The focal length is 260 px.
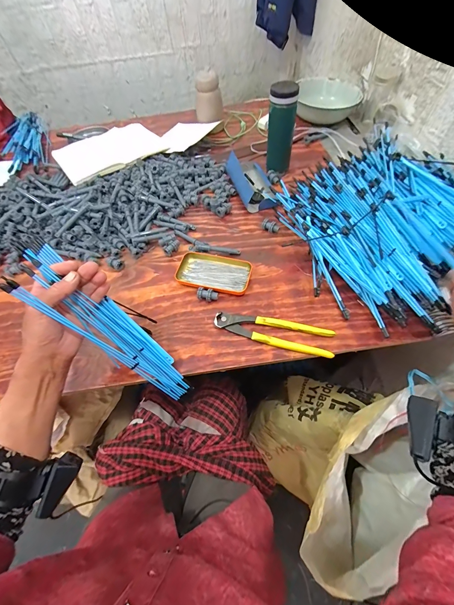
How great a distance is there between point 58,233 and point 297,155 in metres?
0.663

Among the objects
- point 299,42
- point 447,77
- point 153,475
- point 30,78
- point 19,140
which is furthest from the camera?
point 30,78

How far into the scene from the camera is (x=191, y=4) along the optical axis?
56.22 inches

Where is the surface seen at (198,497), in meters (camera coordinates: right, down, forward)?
(-0.056, 0.391, 0.528)

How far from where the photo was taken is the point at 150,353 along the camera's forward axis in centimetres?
41.7

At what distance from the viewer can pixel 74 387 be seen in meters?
0.445

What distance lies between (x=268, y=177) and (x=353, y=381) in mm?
814

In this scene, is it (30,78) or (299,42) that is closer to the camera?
(299,42)

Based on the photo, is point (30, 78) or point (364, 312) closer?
point (364, 312)

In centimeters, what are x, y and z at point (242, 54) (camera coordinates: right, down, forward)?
(9.3, -152.6, 162.0)

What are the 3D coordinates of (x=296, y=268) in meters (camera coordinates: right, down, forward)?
(0.142, -0.070, 0.538)

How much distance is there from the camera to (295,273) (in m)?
0.528

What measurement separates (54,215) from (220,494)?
0.723 metres

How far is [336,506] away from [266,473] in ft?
0.519

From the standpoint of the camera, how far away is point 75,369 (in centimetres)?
46.4

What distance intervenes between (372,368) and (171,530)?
880 millimetres

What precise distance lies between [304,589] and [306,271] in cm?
103.6

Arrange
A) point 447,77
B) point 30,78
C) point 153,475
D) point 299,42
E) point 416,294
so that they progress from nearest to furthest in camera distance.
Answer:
point 416,294
point 153,475
point 447,77
point 299,42
point 30,78

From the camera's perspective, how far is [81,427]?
76.3 centimetres

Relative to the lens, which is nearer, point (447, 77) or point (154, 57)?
point (447, 77)

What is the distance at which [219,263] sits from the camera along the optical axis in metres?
0.541

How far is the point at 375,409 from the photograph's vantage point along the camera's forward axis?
47.1cm

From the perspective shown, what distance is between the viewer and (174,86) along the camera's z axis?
1.673m
